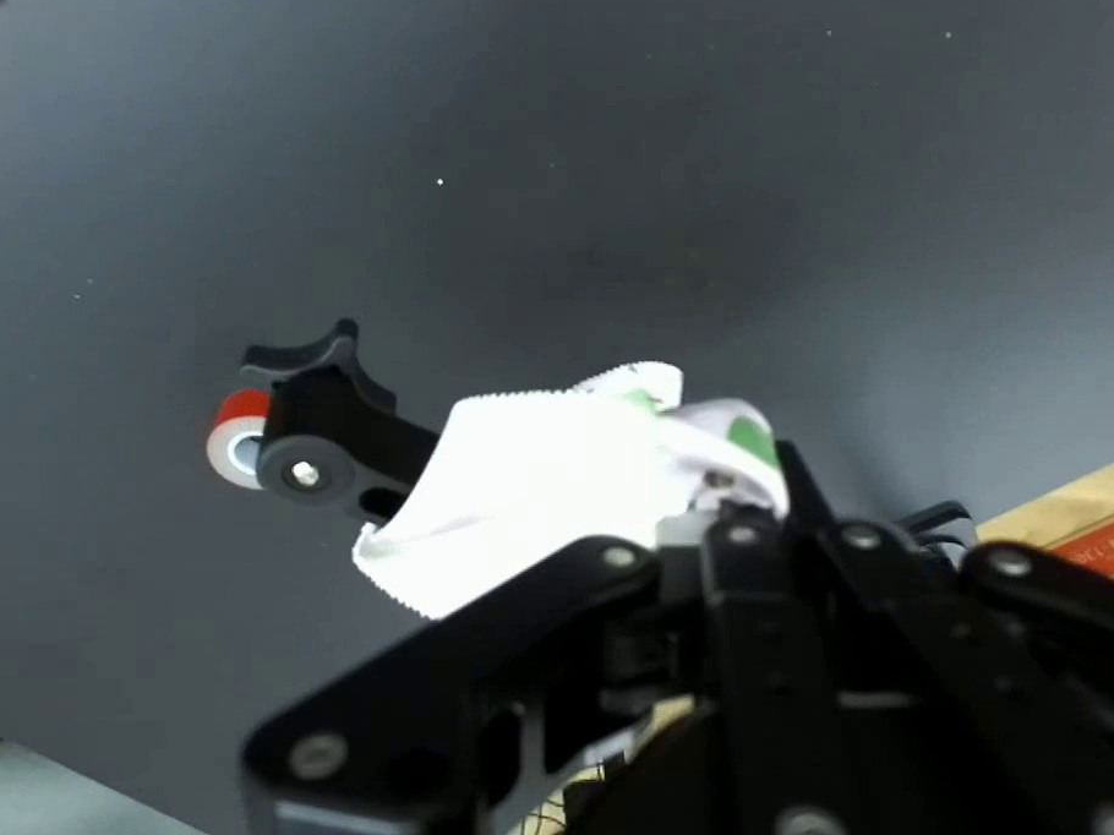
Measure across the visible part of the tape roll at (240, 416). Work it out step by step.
Physical size ≈ 5.3 cm
Edge pixels: (231, 483), (241, 390)
Size in the image = √((241 − 231)² + (483 − 390)²) = 94 px
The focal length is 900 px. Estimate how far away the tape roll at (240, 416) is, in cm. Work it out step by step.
Depth = focal length × physical size / size in the image = 900 × 5.3 / 94 = 50.7 cm
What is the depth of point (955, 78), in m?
0.425
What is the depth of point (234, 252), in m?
0.434
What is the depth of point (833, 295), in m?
0.492
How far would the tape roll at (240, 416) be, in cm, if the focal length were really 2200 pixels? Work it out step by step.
Depth = focal length × physical size / size in the image = 2200 × 5.3 / 94 = 124.0 cm
